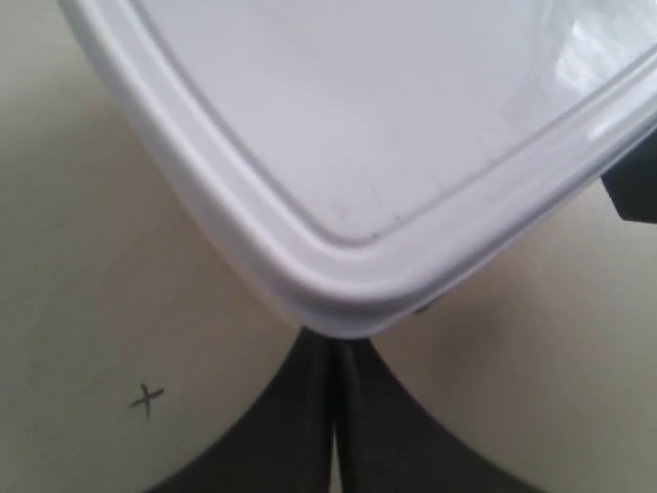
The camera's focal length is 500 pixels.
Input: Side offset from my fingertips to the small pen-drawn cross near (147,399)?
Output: left: 5.4 centimeters
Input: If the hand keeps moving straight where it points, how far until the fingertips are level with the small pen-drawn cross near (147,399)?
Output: around 1.9 centimeters
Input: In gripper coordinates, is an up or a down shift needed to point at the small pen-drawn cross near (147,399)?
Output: down
